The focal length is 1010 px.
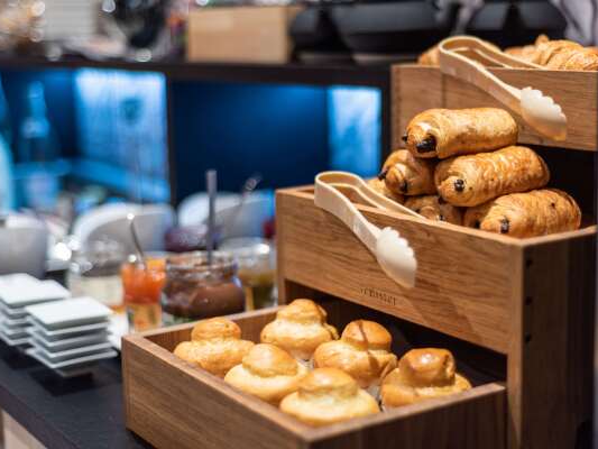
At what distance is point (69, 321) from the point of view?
4.75ft

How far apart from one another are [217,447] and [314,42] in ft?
3.88

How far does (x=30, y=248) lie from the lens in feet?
6.44

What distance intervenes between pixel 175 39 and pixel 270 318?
1664 mm

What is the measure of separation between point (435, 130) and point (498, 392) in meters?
0.28

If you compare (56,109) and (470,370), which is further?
(56,109)

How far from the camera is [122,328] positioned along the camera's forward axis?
1694 mm

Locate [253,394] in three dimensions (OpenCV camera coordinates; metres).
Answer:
(-0.04, 0.17, 0.99)

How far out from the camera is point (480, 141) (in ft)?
3.50

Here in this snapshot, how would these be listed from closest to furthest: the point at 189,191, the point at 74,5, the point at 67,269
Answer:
the point at 67,269
the point at 189,191
the point at 74,5

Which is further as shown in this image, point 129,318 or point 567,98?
point 129,318

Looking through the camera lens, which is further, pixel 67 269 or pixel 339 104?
pixel 339 104

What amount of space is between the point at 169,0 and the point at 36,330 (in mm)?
1517

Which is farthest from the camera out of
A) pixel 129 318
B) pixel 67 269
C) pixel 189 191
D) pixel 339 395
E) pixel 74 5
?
pixel 74 5

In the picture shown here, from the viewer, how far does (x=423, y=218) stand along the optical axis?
1.06 metres

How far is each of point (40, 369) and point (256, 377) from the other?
1.91 feet

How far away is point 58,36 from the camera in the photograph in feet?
12.3

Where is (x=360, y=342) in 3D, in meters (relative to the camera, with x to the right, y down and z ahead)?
(0.06, 0.12, 1.05)

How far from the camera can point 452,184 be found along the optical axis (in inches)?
40.5

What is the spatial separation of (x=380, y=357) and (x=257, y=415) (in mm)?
188

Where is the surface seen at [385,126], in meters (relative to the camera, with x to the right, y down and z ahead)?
(0.13, -0.15, 1.56)

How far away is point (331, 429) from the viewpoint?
852 millimetres

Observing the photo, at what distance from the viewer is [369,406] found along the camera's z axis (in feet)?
3.04
